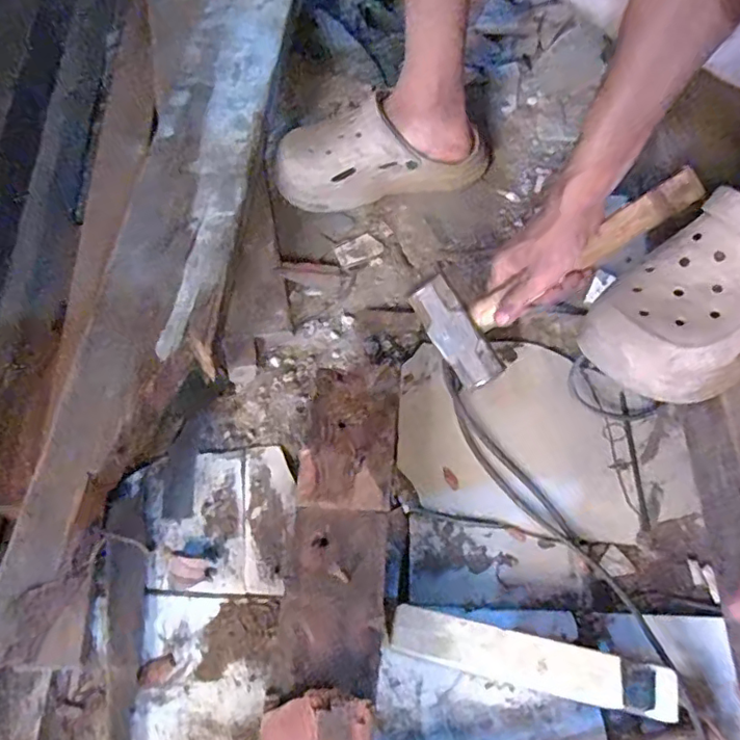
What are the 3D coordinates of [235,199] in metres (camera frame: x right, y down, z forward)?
(-0.150, -0.191, 0.660)

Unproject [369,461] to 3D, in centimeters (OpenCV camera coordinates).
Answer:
(0.0, 7.8, 50.4)

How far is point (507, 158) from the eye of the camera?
0.822 m

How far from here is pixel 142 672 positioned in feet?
1.838

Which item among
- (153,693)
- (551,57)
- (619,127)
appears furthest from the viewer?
(551,57)

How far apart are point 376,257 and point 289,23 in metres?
0.363

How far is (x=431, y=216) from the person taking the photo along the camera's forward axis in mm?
765

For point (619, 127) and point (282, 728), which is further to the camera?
point (619, 127)

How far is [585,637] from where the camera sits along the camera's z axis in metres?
0.547

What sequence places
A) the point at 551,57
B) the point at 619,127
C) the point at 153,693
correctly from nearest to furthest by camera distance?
1. the point at 619,127
2. the point at 153,693
3. the point at 551,57

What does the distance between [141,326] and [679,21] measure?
510 mm

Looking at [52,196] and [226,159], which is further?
[52,196]

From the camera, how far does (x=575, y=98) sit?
83.7 centimetres

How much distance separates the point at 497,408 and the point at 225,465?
0.303 metres

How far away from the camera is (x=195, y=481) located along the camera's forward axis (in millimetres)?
632

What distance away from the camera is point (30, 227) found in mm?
770

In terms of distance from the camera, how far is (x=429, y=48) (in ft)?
2.082

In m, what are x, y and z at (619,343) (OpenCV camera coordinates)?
(0.195, -0.021, 0.461)

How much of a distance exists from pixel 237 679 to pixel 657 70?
62.6 centimetres

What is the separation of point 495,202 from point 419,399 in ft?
1.053

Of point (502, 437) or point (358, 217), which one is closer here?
point (502, 437)

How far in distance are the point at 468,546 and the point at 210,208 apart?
0.449 meters

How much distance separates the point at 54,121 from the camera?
0.798 m
